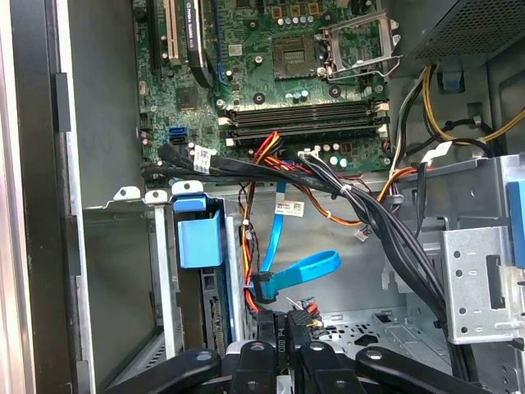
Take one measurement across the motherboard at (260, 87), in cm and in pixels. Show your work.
True span ≈ 24.3 cm
Edges: (139, 87), (385, 87)
Apparent span = 385 - 139 = 246 px
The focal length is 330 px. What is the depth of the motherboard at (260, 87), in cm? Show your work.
Distance = focal length * true span / apparent span = 330 * 24.3 / 246 = 32.6 cm
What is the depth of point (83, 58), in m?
0.21
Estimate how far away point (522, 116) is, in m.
0.27
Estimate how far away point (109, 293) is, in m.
0.24
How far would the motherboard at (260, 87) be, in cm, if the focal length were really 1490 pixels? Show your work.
Distance = focal length * true span / apparent span = 1490 * 24.3 / 246 = 147.2 cm
